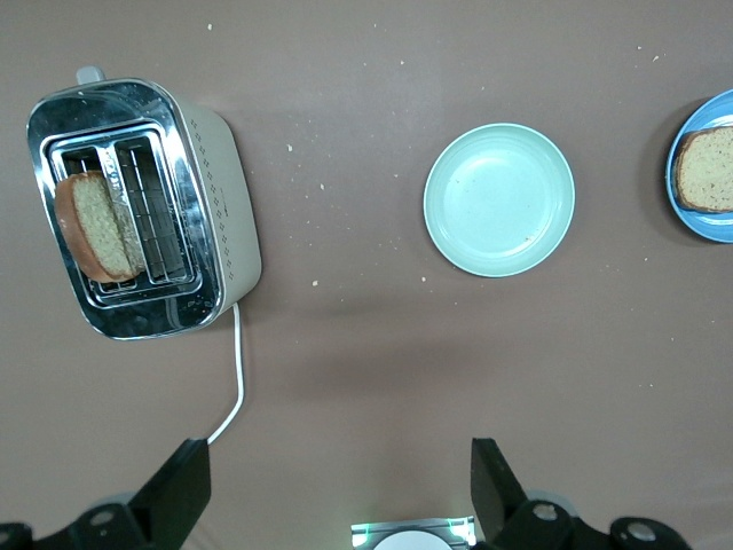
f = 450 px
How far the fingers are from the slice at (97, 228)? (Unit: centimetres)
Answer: 35.0
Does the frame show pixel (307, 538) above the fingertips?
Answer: No.
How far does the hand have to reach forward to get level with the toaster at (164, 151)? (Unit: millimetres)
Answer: 263
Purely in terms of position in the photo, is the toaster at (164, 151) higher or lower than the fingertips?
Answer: Higher.
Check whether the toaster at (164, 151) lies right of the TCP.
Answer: No.
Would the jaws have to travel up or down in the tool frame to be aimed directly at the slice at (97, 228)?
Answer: up
